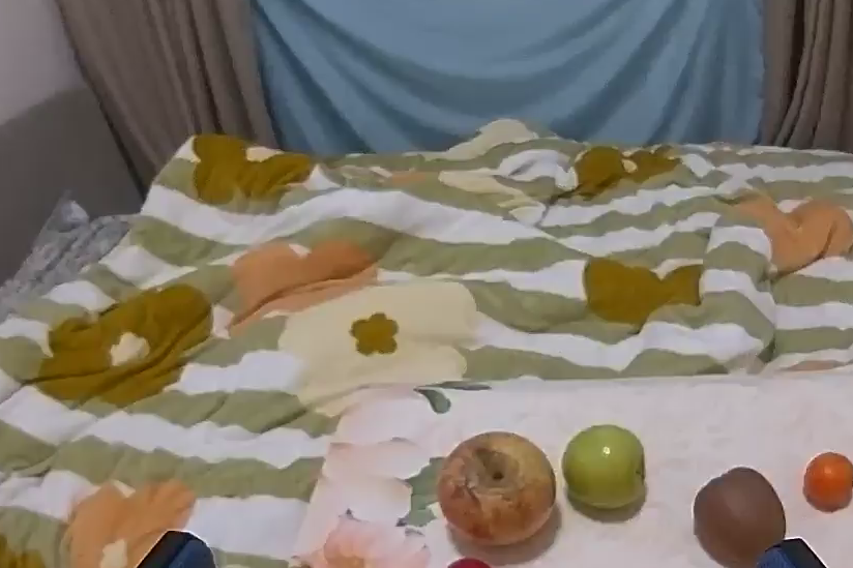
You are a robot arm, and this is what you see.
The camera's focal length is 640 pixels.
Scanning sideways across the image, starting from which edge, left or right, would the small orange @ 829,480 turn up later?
left
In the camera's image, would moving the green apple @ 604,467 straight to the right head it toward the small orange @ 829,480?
yes
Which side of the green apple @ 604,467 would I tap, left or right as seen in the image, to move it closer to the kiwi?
left
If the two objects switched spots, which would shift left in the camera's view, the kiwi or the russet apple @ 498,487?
the kiwi
